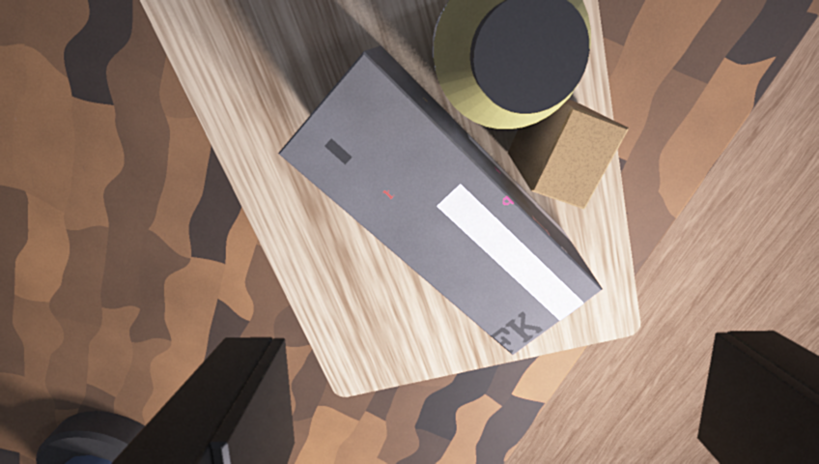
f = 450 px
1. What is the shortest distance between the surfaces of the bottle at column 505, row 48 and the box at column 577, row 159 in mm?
About 7 millimeters
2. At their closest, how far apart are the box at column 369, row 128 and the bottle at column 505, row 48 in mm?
About 9 millimeters
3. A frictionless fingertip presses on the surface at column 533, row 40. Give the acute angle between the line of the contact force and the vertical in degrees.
About 0°
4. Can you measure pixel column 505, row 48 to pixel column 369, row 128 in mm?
About 65 millimeters
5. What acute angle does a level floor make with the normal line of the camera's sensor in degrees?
About 66°
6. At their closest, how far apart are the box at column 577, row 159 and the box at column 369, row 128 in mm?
About 7 millimeters
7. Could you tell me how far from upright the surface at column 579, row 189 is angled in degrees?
About 90°
